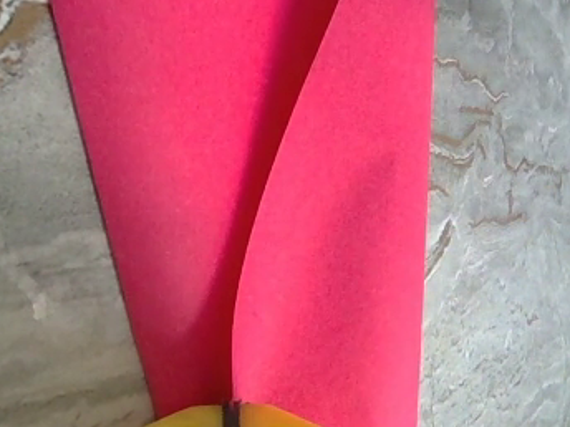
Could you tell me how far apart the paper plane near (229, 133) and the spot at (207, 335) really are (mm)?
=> It's about 28 mm.
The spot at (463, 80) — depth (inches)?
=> About 6.4 in.
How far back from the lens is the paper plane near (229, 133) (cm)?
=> It's about 9.0 cm away.
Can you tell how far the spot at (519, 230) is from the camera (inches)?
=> The camera is 8.3 in from the spot at (519, 230).
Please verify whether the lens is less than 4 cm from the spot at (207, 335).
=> no
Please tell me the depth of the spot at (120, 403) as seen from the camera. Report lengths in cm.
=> It's 8.4 cm away.
